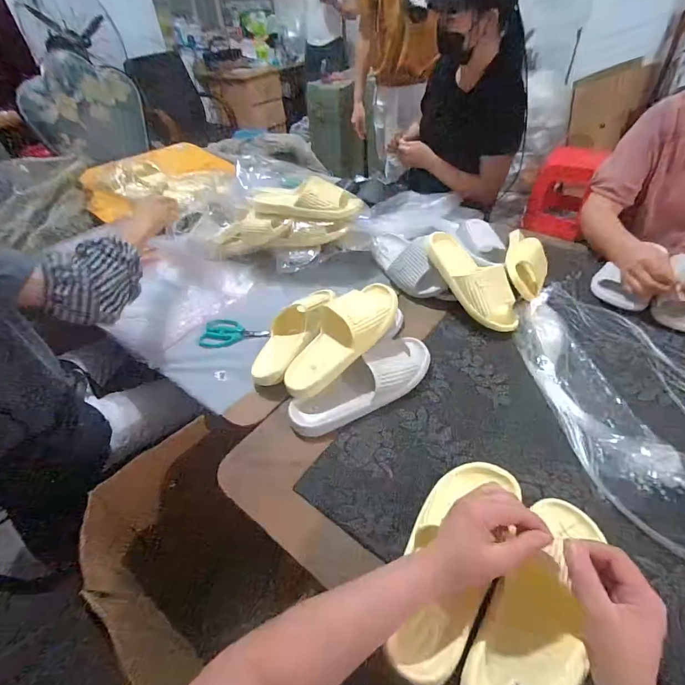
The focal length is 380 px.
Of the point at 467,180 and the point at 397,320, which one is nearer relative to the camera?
the point at 397,320

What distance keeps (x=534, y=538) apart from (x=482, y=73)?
1138 millimetres

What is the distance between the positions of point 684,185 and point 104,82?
1.921 m

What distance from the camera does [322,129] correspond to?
2195mm

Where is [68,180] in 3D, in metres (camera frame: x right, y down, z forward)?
(-0.851, -0.502, 1.175)

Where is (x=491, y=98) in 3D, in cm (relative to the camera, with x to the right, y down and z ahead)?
(43.1, -70.5, 109.2)

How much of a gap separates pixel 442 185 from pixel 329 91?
1.312 meters

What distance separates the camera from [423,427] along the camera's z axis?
599 millimetres

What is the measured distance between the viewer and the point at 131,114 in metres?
1.577

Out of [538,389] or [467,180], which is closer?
[538,389]

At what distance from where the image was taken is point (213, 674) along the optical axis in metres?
0.332

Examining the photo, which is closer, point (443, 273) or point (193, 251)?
point (443, 273)

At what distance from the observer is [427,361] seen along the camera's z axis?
2.194ft

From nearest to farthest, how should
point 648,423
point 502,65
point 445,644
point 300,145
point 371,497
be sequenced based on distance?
point 445,644 → point 371,497 → point 648,423 → point 502,65 → point 300,145

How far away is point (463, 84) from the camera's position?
3.454 ft

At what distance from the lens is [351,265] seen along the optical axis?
91.9cm

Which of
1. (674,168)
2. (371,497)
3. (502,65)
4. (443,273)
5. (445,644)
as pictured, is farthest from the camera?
(502,65)

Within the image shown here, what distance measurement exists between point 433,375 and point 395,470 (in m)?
0.199

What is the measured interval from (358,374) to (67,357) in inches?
28.21

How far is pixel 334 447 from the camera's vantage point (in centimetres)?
58.5

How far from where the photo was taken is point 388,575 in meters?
0.380

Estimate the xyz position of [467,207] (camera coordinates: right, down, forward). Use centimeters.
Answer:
(37.7, -40.6, 114.1)

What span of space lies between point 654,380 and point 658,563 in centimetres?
31.1
